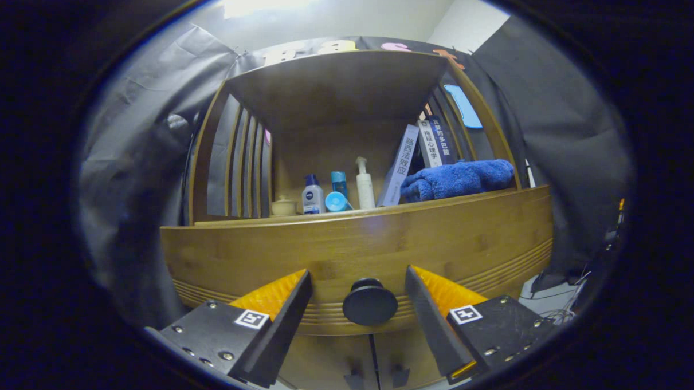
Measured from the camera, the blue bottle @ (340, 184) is 50.5 cm away.
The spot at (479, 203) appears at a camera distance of 18.9 cm.
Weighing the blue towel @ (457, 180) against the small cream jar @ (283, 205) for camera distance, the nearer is the blue towel.
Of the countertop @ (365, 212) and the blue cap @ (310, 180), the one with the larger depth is the blue cap.
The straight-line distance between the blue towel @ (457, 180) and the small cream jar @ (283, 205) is 41.1 cm.
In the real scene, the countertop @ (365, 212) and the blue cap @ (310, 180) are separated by 34.0 cm, point to point.
